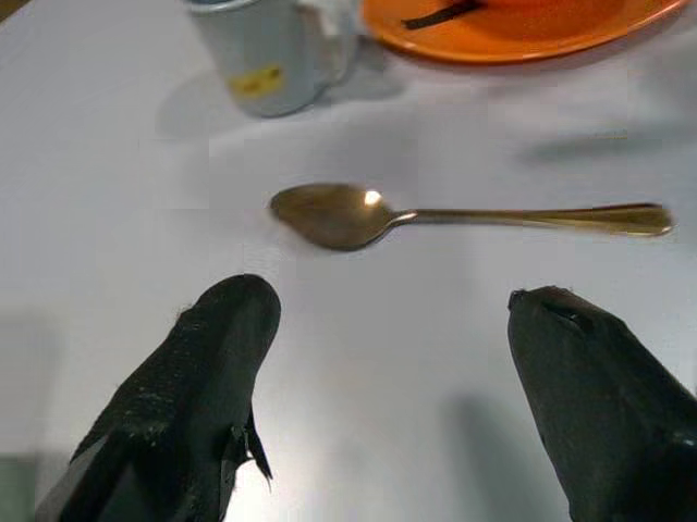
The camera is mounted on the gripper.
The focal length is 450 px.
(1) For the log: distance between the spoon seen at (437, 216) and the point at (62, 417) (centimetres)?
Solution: 21 cm
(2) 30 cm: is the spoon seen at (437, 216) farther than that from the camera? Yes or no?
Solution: No
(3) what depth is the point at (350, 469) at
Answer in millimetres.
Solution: 173 mm
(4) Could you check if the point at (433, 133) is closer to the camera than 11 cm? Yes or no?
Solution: No
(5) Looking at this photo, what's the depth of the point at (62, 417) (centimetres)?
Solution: 22 cm
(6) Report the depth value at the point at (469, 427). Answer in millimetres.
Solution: 170 mm
